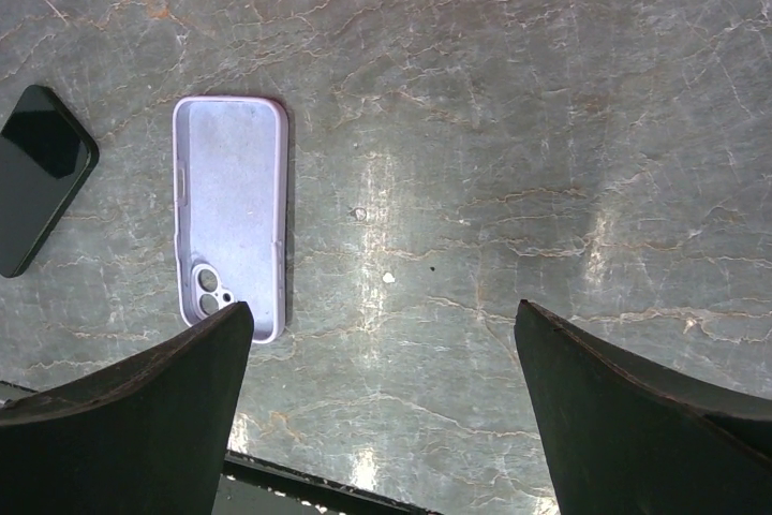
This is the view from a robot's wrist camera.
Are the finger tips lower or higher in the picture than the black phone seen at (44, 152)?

In the picture, the finger tips appear lower than the black phone seen at (44, 152).

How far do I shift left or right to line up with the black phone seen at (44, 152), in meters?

The horizontal offset in the image from the tool tip to the black phone seen at (44, 152) is 0.242 m to the left.

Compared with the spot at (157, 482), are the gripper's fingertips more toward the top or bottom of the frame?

The gripper's fingertips are nearer the top of the frame than the spot at (157, 482).

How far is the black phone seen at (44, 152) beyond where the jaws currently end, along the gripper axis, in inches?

To be level with the black phone seen at (44, 152), the gripper must still advance 7.3 in.

